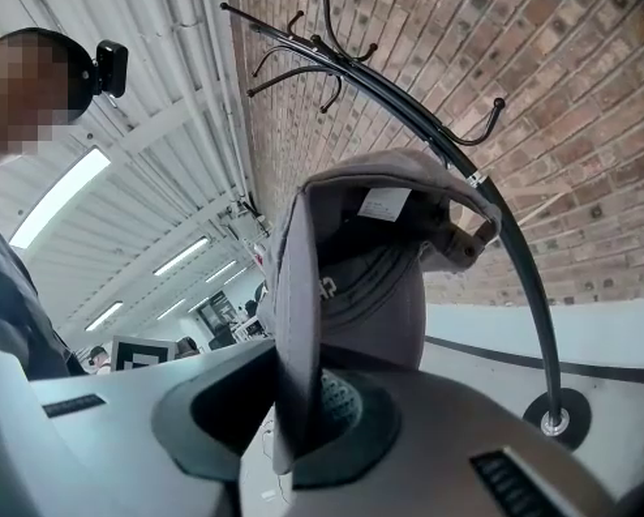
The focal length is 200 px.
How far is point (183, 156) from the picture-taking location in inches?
68.67

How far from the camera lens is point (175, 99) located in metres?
1.127

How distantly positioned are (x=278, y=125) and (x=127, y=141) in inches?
54.11

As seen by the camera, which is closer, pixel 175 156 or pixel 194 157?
pixel 175 156

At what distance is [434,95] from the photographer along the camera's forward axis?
48.9 centimetres

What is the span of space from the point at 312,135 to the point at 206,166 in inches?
76.02

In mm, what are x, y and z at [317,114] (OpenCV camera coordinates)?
(2, -777, 916)

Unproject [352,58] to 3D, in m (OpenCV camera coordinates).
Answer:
(0.094, -0.450, 0.328)

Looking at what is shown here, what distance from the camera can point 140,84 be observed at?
29.99 inches

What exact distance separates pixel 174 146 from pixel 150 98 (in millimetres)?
652

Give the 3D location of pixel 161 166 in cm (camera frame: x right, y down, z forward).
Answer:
(-178.5, -102.0, 161.1)

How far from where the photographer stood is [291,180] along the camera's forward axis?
1.746 m

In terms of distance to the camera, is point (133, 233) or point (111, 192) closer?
point (111, 192)

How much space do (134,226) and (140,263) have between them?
91.4 centimetres

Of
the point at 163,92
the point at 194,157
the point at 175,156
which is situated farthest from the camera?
the point at 194,157

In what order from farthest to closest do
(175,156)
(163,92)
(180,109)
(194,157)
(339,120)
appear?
(194,157) > (175,156) > (180,109) > (163,92) > (339,120)

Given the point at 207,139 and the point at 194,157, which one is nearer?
the point at 207,139

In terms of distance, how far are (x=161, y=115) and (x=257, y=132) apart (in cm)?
93.4

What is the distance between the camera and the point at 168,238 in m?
2.702

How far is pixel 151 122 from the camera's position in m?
1.088

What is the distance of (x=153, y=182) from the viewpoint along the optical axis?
168.8 cm

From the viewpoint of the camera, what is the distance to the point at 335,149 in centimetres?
102.6

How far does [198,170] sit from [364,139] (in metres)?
2.333
